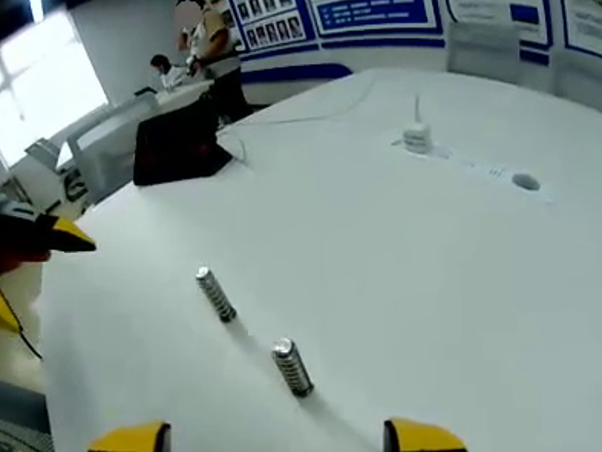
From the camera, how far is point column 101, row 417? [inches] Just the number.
8.2
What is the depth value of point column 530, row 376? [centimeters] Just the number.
16.6
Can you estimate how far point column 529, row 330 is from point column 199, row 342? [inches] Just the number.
10.9
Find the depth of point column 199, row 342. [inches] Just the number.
10.3
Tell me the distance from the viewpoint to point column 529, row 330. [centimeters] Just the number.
19.4
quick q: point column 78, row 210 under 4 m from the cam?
yep
